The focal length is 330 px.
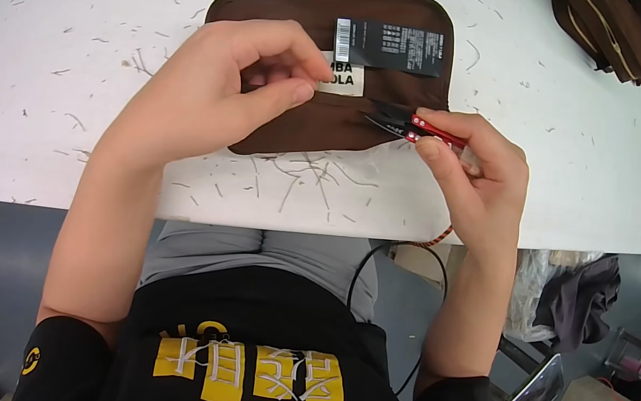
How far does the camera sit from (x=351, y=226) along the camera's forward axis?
1.031 feet

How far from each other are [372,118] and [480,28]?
0.871 feet

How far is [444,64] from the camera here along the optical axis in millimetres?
226

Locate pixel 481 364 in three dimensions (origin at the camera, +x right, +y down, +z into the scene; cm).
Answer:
(18.6, 17.8, 30.9)

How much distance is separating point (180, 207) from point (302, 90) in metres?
0.154

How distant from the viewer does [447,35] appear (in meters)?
0.215

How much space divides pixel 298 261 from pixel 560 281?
1.973ft

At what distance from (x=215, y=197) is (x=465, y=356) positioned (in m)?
0.298

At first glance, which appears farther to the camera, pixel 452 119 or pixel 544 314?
pixel 544 314

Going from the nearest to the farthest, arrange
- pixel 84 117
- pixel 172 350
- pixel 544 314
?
pixel 172 350 → pixel 84 117 → pixel 544 314

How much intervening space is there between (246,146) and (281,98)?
2.70 inches

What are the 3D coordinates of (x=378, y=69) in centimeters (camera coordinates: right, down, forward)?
(4.6, -9.8, 23.7)

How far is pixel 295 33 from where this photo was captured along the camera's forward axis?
175 millimetres

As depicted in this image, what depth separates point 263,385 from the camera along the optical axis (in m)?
0.231

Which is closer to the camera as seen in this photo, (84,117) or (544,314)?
(84,117)

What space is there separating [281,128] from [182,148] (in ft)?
0.288

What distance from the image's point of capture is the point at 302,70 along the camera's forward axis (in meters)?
0.208

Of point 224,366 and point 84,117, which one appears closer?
point 224,366

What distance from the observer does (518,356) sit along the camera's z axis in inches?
46.78

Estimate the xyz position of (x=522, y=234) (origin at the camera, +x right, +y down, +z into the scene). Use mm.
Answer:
(255, 39, 361)

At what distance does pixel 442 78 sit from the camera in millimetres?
231

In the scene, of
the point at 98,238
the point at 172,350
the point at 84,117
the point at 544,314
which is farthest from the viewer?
the point at 544,314

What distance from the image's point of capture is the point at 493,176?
205 mm
